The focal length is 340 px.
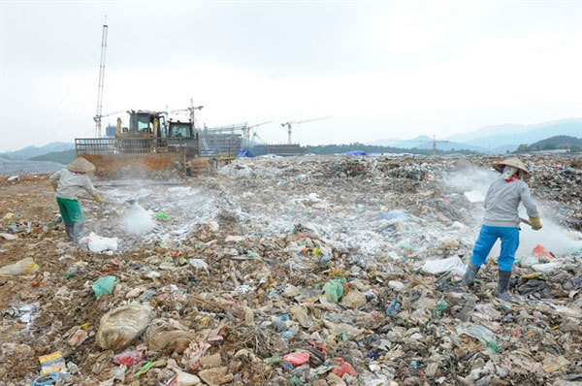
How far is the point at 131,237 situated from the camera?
5250 millimetres

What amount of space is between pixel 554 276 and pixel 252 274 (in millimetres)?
3402

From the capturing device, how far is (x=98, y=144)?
9.92 meters

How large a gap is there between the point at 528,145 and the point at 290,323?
1281 inches

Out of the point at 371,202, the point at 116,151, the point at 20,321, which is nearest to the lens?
the point at 20,321

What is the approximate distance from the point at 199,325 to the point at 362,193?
25.0 feet

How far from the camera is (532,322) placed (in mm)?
2955

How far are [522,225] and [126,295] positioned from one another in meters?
5.99

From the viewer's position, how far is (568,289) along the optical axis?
11.8 feet

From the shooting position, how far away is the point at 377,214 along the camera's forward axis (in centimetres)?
725

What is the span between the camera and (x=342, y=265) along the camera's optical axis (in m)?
4.39

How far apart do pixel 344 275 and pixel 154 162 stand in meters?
8.00

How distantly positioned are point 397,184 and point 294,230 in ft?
18.2

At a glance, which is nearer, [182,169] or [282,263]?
[282,263]

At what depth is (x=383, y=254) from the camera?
4809 mm

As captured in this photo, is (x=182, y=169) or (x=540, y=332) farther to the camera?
(x=182, y=169)

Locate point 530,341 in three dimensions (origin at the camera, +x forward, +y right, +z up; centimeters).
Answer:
(266, 188, -117)

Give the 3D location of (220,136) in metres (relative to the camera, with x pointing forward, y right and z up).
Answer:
(42.34, -8.79, 7.10)

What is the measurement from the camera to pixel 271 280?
383 cm

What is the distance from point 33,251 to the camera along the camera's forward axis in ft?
14.5

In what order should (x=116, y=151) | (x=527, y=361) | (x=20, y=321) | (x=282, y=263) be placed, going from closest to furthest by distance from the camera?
(x=527, y=361), (x=20, y=321), (x=282, y=263), (x=116, y=151)

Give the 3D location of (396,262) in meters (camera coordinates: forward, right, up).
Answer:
(4.56, 1.42, -0.93)
